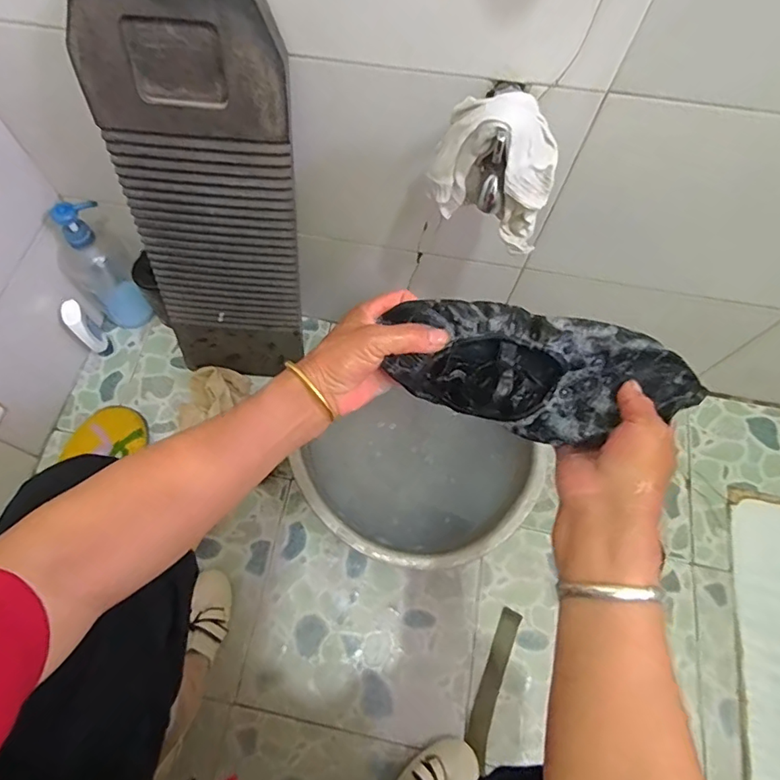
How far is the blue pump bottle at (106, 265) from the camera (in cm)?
77.9
